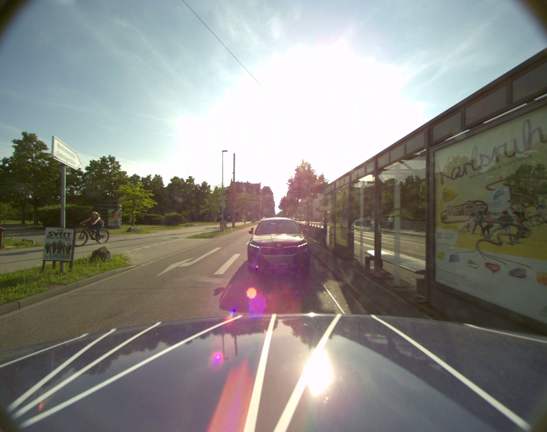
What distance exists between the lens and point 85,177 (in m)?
39.5

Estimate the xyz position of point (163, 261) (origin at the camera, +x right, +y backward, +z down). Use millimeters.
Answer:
(-4496, -7770, 1753)

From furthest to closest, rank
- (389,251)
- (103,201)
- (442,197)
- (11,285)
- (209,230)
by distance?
(103,201) > (209,230) > (389,251) > (11,285) > (442,197)

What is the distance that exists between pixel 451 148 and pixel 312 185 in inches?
518

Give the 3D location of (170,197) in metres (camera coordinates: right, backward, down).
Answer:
(-26.24, -48.46, -5.28)

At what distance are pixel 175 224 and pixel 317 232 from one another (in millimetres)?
30411

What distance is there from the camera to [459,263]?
6.93ft

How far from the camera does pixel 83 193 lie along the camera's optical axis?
1381 inches

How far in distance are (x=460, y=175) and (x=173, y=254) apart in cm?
996

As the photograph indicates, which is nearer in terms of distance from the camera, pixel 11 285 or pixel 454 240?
pixel 454 240

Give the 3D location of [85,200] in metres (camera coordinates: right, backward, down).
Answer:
(-34.14, -34.77, -3.26)

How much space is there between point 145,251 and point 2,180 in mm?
38340

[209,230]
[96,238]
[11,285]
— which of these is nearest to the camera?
[11,285]

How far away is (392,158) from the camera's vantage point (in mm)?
3364

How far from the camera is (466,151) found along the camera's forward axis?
2030 millimetres

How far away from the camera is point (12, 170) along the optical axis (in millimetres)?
27721

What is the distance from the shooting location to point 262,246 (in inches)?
202

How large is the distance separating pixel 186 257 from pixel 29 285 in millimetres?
4347

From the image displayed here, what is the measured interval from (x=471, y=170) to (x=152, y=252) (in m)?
11.0

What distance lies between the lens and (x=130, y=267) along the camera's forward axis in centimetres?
668

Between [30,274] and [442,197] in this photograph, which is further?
[30,274]

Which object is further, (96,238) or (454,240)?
(96,238)

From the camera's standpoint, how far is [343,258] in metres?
5.70
